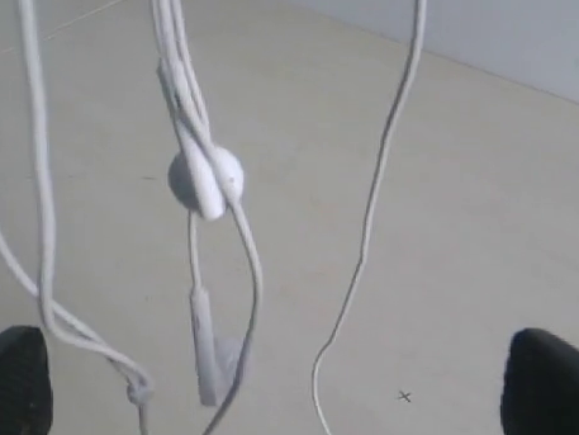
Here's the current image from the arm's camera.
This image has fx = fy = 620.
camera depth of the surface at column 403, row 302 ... 49 centimeters
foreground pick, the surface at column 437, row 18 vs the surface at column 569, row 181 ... The surface at column 569, row 181
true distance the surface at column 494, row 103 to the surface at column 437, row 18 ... 13 centimeters
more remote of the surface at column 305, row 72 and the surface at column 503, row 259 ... The surface at column 305, row 72
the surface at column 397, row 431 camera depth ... 42 centimeters
